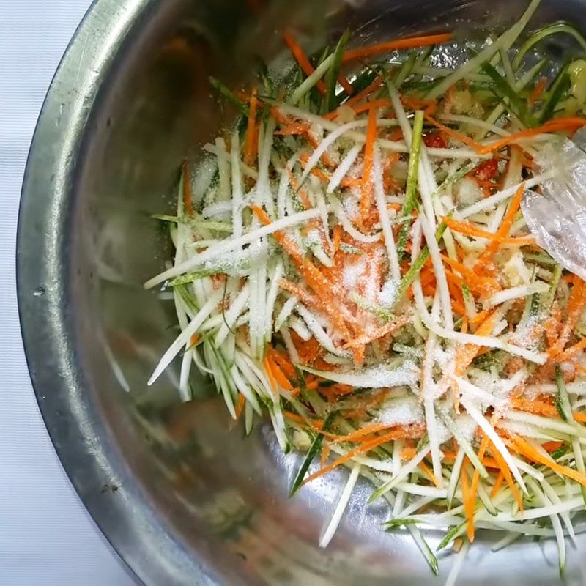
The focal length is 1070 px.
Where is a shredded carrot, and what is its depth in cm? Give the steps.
Location: (357, 452)
Endpoints: (302, 483), (403, 429)
Span in pixels = √((403 − 302)² + (483 − 429)²) = 115 px
Real span ≈ 5.0 cm
Distance = focal length × real span ÷ span in pixels = 1070 × 5.0 ÷ 115 = 46.5 cm
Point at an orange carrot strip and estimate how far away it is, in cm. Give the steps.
Location: (309, 275)
Endpoints: (253, 204), (349, 336)
Span in pixels = √((349 − 253)² + (336 − 204)²) = 163 px
Real span ≈ 6.8 cm
Distance = focal length × real span ÷ span in pixels = 1070 × 6.8 ÷ 163 = 44.6 cm
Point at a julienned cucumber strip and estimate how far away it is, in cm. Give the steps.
Location: (310, 455)
Endpoints: (289, 496), (333, 412)
Span in pixels = √((333 − 289)² + (496 − 412)²) = 95 px
Real span ≈ 4.1 cm
Distance = focal length × real span ÷ span in pixels = 1070 × 4.1 ÷ 95 = 46.2 cm
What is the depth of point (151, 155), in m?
0.445
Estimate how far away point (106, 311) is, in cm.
42.4
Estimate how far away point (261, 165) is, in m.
0.458
